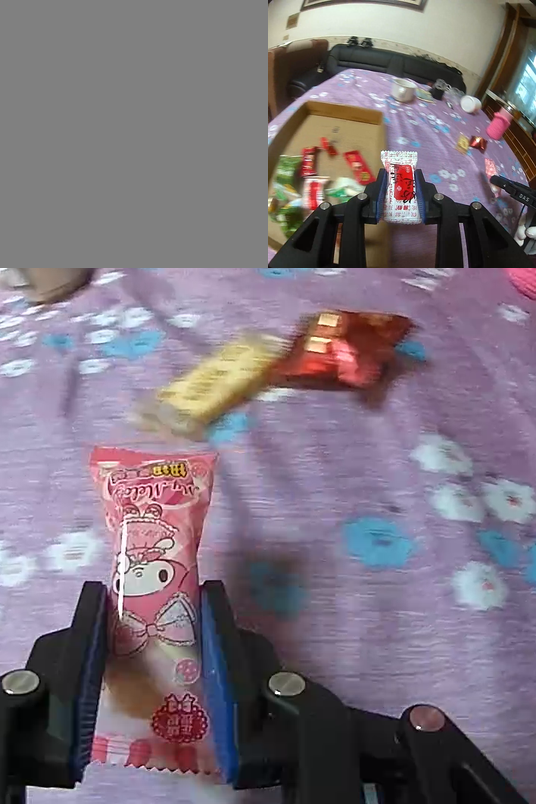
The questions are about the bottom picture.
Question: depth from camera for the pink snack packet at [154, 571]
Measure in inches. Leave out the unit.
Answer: 4.5

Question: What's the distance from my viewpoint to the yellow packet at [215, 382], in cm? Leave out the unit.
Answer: 22.9

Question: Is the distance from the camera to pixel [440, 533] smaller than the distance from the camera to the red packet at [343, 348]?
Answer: yes

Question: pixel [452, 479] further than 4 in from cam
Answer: yes

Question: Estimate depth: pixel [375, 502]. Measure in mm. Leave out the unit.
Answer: 184

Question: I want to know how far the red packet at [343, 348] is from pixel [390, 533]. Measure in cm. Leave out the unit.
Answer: 8.8

